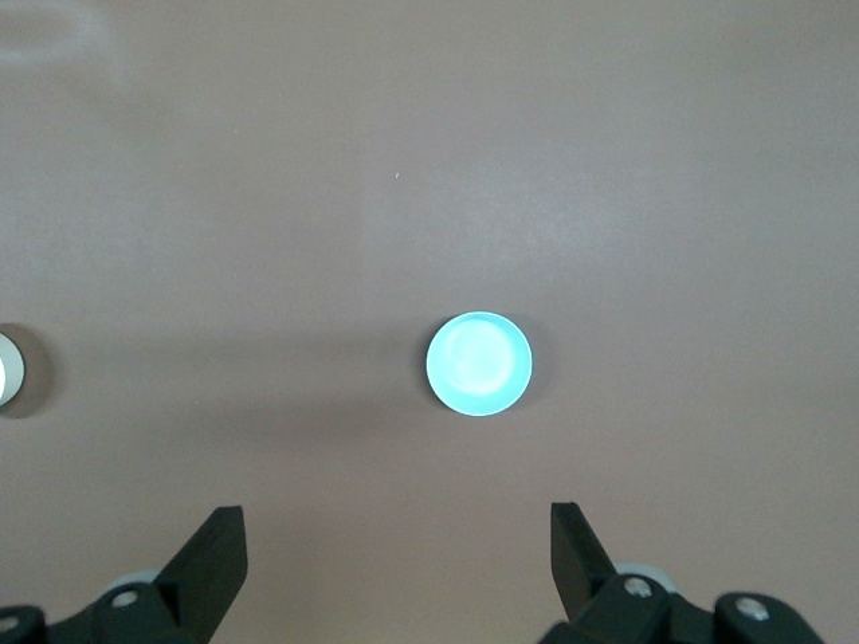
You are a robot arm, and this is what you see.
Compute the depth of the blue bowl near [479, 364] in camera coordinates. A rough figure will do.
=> 0.61 meters
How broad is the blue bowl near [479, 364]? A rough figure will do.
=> 0.12 meters
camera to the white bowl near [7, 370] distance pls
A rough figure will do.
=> 0.58 meters
